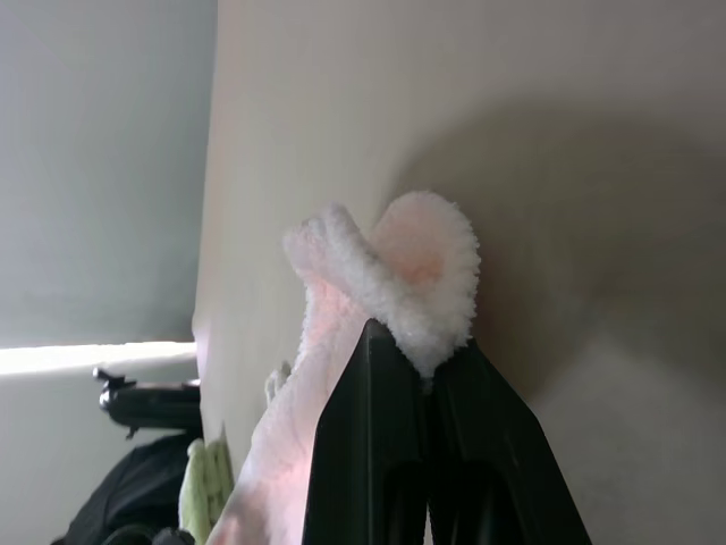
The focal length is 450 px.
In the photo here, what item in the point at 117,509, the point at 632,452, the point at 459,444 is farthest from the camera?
the point at 117,509

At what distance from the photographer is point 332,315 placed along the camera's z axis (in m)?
0.127

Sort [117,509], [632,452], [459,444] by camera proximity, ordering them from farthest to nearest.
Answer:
1. [117,509]
2. [632,452]
3. [459,444]

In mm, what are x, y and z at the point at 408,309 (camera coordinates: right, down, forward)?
(8, 6, 73)

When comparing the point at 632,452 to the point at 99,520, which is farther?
the point at 99,520

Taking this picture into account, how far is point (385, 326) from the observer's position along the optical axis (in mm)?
75

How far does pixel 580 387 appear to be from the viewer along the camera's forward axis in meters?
0.088

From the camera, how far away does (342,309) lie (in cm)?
12.2

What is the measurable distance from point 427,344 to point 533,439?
20 mm

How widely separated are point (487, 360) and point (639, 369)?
3.1 cm

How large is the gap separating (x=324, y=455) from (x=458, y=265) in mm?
41

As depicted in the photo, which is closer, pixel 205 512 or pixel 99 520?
pixel 205 512

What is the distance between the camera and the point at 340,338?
0.403ft

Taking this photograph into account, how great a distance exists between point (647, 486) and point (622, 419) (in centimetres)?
1.2

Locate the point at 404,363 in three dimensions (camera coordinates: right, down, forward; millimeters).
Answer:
(7, 14, 68)

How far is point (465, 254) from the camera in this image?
0.279ft

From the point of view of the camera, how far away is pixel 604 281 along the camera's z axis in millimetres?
83

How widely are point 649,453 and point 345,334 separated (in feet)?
0.232

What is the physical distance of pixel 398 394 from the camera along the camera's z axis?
64 millimetres

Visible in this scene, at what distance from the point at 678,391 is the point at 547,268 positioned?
31mm

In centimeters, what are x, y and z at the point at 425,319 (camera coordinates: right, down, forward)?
(1.1, 0.8, 7.1)

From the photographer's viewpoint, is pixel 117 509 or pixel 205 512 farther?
pixel 117 509

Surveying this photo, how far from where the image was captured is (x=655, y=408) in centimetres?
7.7
